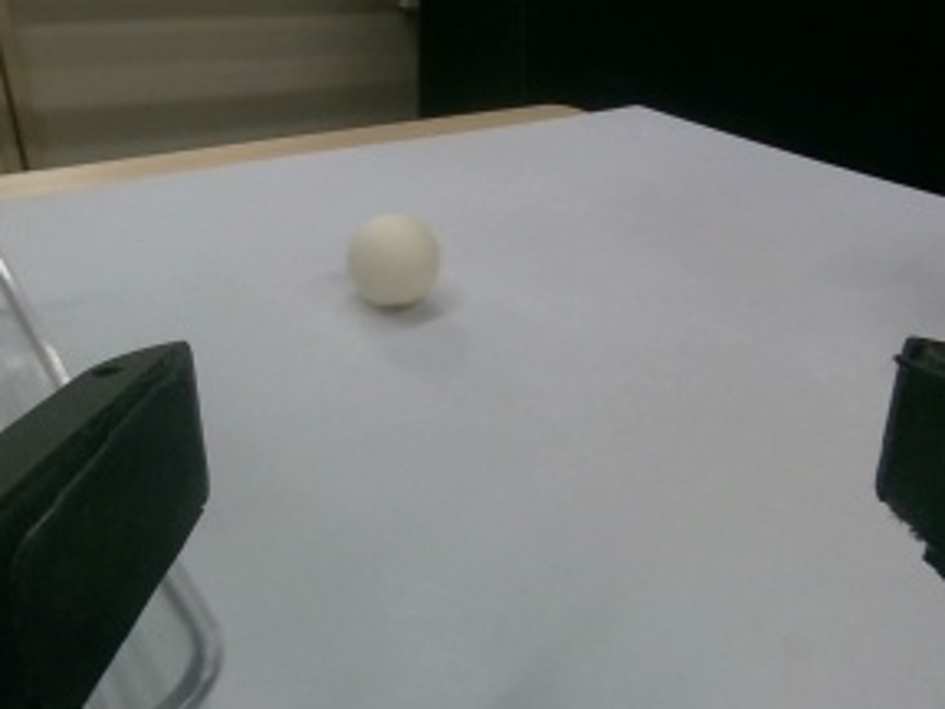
Query: How far should the jaws open to grab the white ball at pixel [395, 251]? Reply in plain English.
Result: Approximately 3.7 cm.
